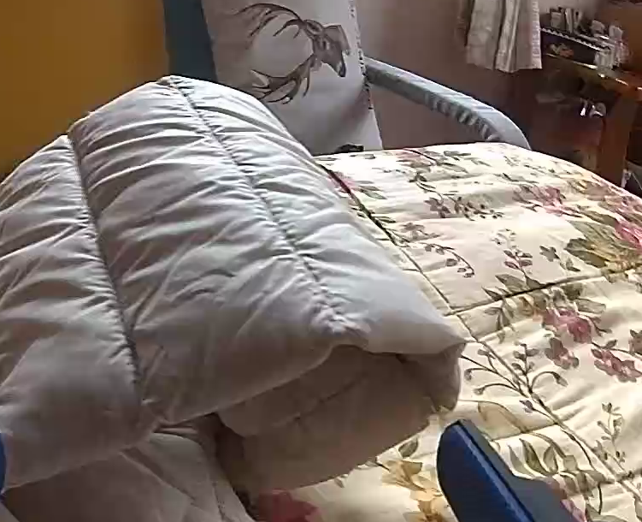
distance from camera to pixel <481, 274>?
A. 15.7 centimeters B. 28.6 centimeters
B.
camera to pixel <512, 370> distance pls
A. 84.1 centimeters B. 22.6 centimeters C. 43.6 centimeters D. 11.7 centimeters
B.
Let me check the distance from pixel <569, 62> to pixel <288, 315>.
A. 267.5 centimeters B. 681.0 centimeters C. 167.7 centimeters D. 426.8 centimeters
C.
